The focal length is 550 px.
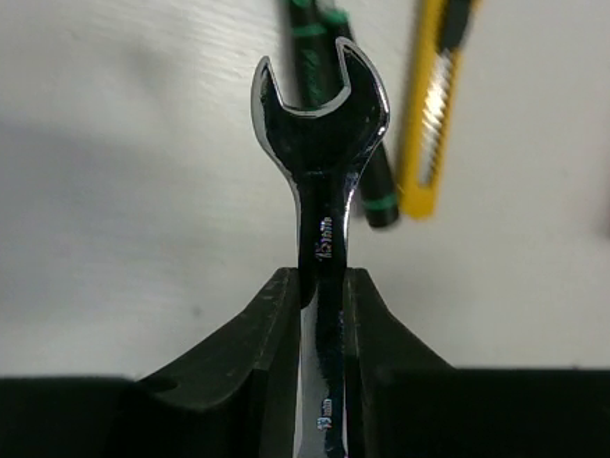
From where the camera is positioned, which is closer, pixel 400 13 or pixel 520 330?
pixel 400 13

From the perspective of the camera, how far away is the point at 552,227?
0.32 metres

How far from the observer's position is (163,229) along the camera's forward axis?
0.22 metres

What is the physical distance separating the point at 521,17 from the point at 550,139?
73 millimetres

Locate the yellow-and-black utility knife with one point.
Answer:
[446,73]

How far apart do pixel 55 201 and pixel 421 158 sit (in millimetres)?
159

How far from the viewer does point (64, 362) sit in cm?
22.5

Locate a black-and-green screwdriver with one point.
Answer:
(327, 32)

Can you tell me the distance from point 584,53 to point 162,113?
0.749 ft

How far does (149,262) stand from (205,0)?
0.10 m

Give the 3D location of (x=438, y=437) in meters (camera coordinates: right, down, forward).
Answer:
(0.008, 0.012, 0.031)

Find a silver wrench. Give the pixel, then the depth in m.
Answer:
[321,156], 0.129 m

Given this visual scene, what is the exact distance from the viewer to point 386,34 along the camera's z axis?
0.23 metres

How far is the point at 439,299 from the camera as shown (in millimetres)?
302

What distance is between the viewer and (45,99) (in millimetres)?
189

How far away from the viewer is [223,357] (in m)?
0.09

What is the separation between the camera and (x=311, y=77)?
0.21 meters

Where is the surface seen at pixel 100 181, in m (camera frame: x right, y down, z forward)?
(-0.075, -0.018, 0.206)

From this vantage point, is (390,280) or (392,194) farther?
(390,280)

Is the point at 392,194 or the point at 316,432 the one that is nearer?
the point at 316,432
